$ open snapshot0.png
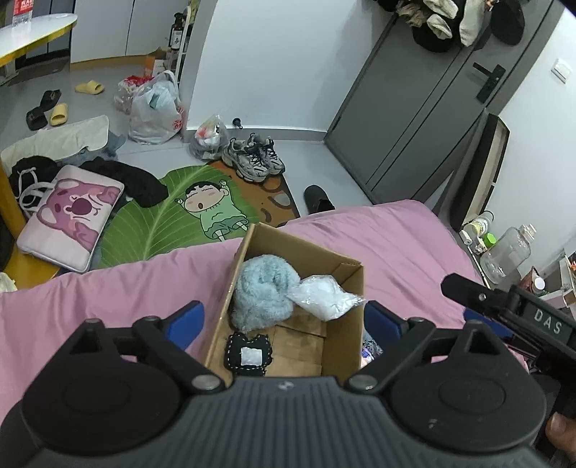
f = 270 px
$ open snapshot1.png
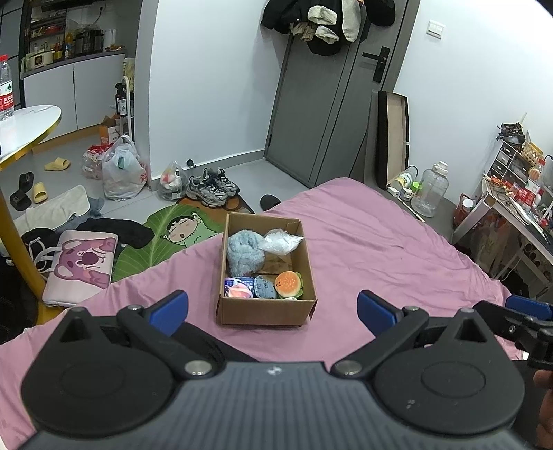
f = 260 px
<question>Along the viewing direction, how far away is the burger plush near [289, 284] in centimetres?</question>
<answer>45.1 centimeters.</answer>
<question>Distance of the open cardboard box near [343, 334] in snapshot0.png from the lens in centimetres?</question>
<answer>29.9 centimeters.</answer>
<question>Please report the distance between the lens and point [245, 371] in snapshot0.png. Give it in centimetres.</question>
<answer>27.2 centimeters.</answer>
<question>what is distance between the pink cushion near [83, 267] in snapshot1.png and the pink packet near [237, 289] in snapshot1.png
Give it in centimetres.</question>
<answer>73.4 centimeters.</answer>
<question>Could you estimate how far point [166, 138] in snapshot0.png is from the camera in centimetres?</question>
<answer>108.8 centimeters.</answer>
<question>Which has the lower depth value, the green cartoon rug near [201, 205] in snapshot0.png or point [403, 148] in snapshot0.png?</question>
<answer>The green cartoon rug near [201, 205] in snapshot0.png.</answer>
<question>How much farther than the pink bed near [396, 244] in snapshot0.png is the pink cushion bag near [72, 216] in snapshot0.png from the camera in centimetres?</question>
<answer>11.8 centimeters.</answer>
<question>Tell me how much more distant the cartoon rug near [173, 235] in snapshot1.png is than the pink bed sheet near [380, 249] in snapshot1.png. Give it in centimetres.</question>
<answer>49.7 centimeters.</answer>
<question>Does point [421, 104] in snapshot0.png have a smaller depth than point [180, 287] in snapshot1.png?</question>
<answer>No.</answer>
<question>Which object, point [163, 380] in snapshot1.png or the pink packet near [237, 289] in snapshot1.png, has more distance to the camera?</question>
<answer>The pink packet near [237, 289] in snapshot1.png.</answer>
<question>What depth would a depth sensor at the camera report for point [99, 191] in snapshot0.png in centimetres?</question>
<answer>73.4 centimeters.</answer>
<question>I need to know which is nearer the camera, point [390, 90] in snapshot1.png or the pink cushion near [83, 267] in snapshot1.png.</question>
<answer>The pink cushion near [83, 267] in snapshot1.png.</answer>
